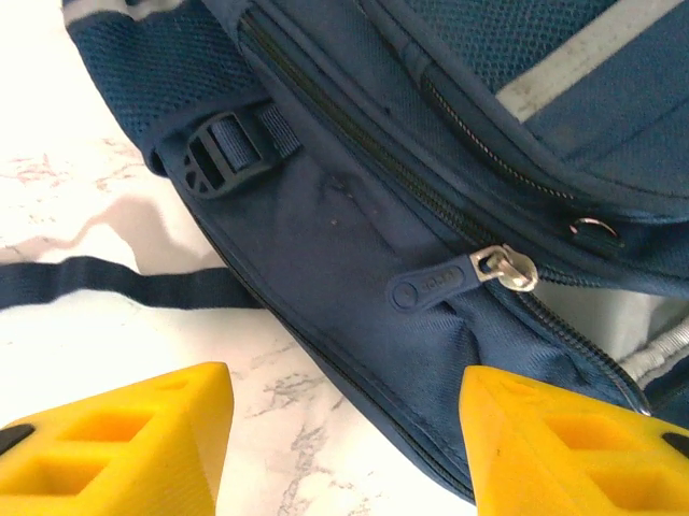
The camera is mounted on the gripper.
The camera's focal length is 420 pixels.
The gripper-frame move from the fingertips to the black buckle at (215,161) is 0.052 m to the left, 0.024 m up and 0.090 m forward.
